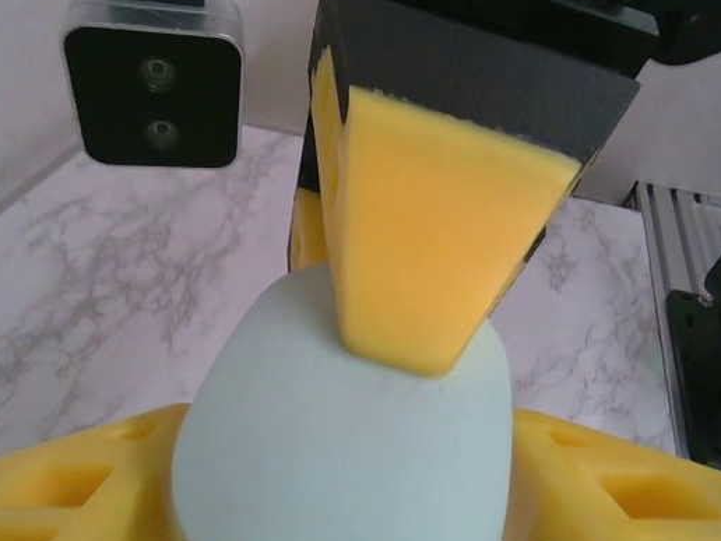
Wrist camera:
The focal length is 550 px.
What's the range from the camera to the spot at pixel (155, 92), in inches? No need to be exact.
5
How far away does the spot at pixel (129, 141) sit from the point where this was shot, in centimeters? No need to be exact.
14
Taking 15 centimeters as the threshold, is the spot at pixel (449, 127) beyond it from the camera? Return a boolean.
False
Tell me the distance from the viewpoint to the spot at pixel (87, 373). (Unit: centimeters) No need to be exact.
46
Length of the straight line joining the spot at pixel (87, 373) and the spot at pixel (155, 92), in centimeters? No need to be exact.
39
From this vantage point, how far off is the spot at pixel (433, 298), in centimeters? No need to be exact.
7
